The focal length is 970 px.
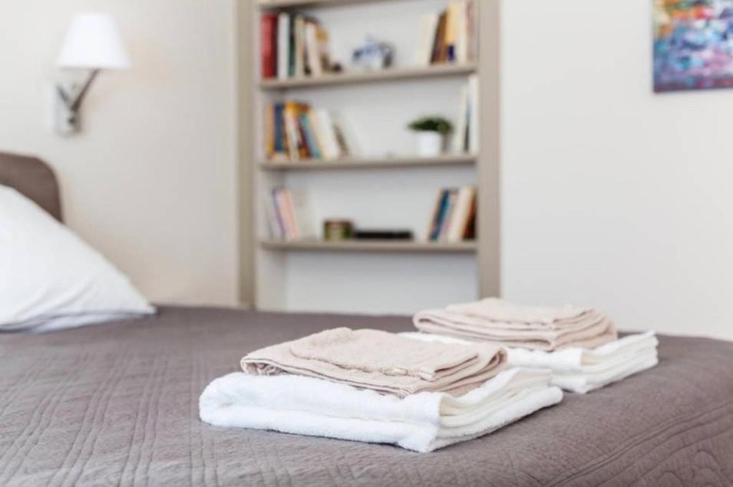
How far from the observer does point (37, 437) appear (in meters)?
1.06

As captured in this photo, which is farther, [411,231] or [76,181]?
[411,231]

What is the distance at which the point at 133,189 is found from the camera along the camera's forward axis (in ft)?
10.4

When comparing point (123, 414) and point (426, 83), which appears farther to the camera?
point (426, 83)

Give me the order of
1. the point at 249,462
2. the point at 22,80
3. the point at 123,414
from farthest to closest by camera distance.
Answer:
the point at 22,80
the point at 123,414
the point at 249,462

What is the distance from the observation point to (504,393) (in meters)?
1.15

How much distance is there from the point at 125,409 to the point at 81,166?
1.85 metres

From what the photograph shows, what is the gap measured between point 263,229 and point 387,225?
0.47 metres

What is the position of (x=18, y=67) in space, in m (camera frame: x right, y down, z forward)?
(-0.95, -0.48, 2.67)

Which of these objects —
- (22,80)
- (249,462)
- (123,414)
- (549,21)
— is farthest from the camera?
(549,21)

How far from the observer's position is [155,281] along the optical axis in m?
3.27

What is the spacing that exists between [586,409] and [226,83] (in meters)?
2.67

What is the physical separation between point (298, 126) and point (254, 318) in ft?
4.78

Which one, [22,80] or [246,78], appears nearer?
[22,80]

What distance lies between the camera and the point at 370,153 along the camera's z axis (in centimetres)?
367

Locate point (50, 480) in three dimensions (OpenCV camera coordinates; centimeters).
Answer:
(-28, 21, 87)

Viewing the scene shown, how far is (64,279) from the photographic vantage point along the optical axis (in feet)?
6.70

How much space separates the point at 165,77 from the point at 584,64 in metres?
1.40

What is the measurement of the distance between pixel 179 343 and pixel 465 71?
185 centimetres

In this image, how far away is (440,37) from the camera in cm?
341

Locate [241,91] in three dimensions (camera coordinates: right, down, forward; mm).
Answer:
(-471, -573, 3674)

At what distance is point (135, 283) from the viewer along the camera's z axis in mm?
3166

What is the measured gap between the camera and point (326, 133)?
360 cm
